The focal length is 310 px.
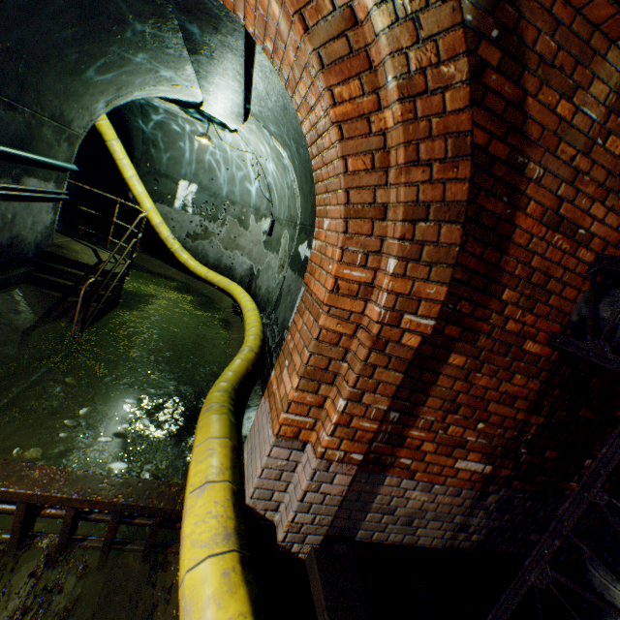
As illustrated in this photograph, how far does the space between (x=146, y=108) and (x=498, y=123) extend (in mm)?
9896

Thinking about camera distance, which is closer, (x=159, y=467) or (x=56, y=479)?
(x=56, y=479)

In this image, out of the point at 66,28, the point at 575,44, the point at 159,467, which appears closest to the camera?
the point at 575,44

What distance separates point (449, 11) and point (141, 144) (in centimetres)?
1074

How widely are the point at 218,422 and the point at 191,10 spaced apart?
426 cm

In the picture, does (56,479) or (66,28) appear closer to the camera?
(56,479)

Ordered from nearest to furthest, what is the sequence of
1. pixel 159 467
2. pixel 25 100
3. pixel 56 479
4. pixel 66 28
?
pixel 56 479 → pixel 159 467 → pixel 66 28 → pixel 25 100

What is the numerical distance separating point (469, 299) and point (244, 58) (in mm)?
3948

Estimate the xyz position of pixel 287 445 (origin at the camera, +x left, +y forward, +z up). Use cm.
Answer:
(16, 221, -96)

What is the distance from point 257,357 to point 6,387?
331 cm

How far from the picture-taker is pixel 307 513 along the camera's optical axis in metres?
2.23

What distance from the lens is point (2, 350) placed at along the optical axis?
413cm

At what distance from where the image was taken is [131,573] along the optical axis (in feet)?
7.95

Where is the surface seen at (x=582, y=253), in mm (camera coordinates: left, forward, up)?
(-1914, 2176, 398)

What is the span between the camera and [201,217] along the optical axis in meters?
10.5

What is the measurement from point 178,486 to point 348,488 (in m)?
1.43

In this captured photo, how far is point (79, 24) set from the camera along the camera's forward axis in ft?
12.1

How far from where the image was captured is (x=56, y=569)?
236cm

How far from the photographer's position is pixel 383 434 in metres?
2.29

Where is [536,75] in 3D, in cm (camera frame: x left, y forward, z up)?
(-127, 175, 132)

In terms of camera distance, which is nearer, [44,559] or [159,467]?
[44,559]

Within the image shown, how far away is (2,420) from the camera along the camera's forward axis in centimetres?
338

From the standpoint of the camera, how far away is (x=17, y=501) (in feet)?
6.98
